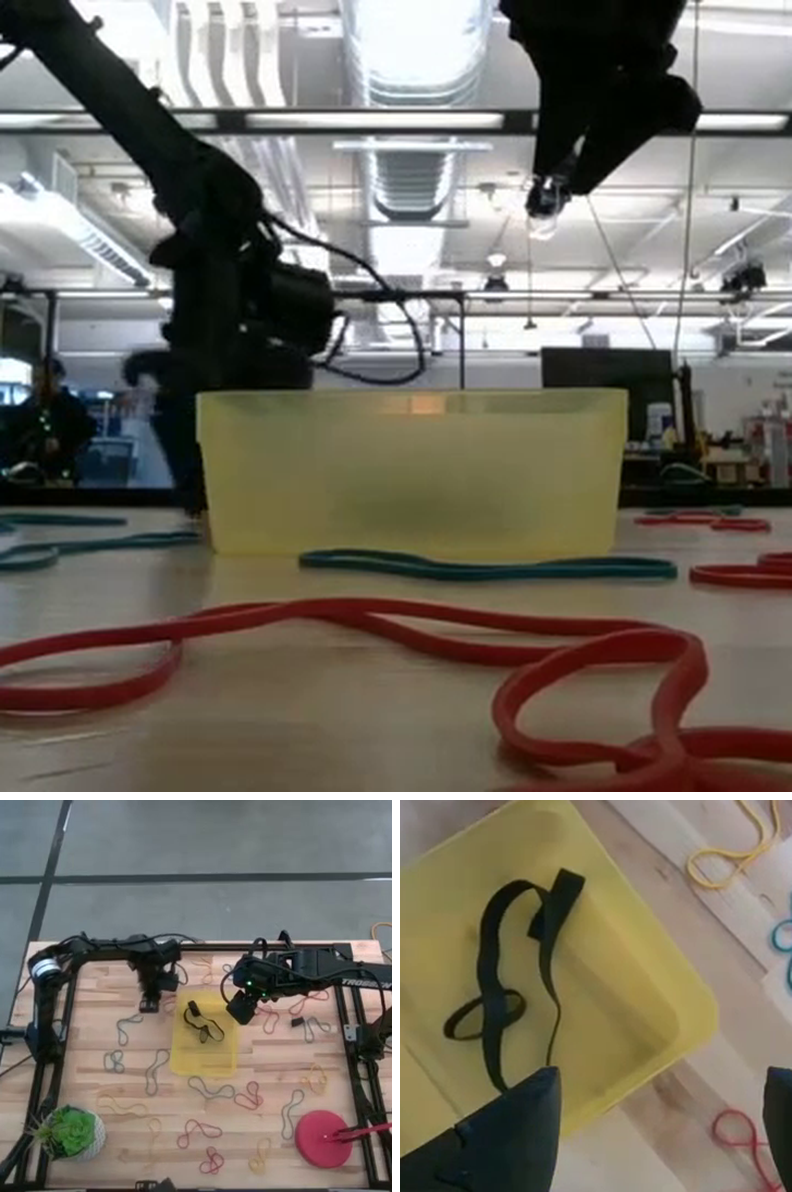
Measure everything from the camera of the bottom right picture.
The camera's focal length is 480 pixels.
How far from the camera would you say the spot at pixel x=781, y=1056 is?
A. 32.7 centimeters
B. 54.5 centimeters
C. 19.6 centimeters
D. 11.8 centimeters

A

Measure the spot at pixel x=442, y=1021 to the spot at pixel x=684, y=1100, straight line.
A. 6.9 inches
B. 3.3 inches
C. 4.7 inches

A

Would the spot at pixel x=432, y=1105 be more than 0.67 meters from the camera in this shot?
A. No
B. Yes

A

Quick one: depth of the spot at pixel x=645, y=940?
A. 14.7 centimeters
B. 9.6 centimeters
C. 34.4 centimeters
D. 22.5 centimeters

C

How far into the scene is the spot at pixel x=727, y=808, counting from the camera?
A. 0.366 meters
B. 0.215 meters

A

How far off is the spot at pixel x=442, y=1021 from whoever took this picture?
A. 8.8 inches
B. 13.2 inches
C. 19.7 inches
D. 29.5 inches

B

